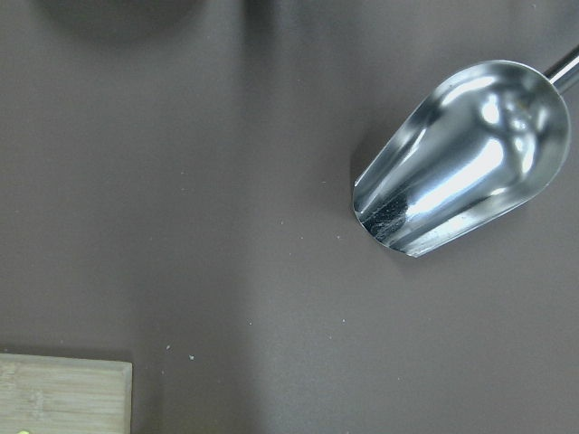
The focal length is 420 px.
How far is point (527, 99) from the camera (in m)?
0.275
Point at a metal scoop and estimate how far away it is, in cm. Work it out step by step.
Location: (483, 144)
Opposite edges: (354, 209), (562, 100)
Size in pixels = sqrt((562 - 354)^2 + (209 - 100)^2) = 235 px
Physical size ≈ 15.2 cm
Distance = focal length * physical size / size in pixels = 420 * 15.2 / 235 = 27.2 cm
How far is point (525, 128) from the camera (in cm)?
28.0
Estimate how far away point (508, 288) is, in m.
0.311
